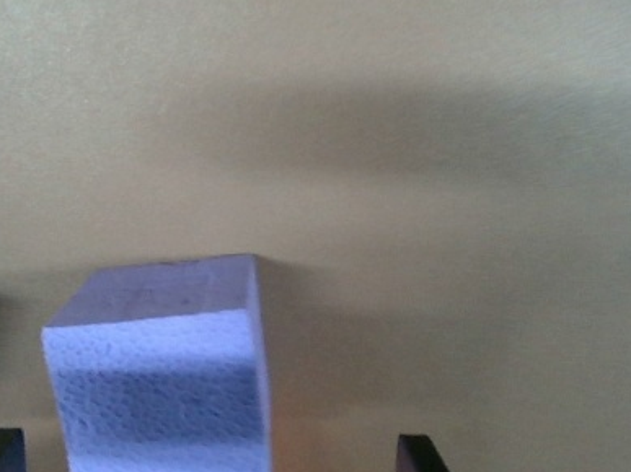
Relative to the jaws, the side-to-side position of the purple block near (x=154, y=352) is 0.017 m to the left.
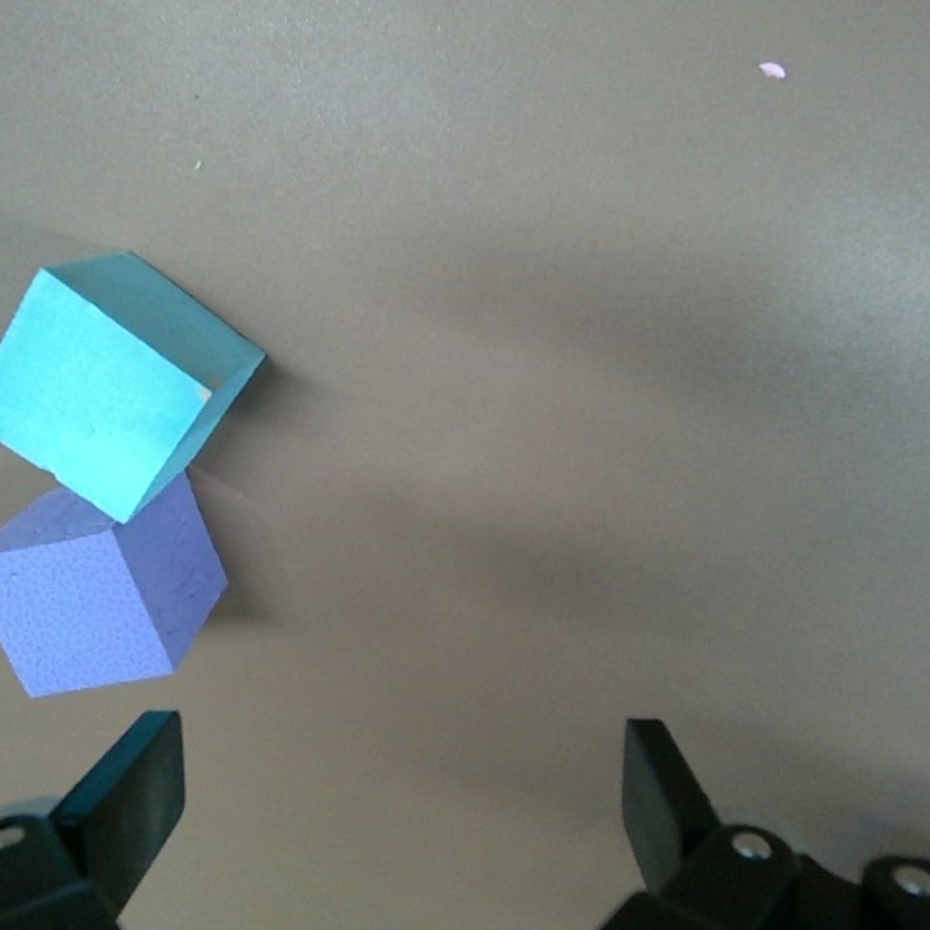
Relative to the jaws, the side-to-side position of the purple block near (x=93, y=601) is 0.114 m to the left.
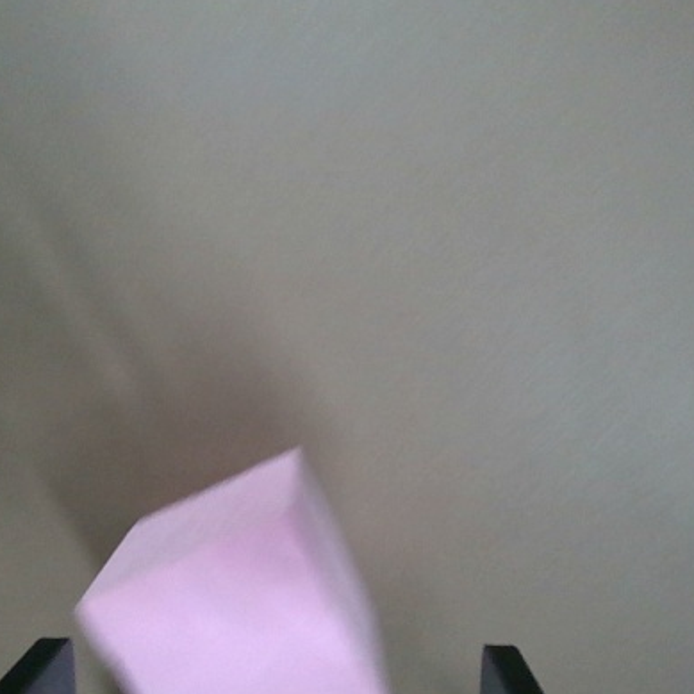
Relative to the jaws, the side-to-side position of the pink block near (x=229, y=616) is 0.012 m to the left.
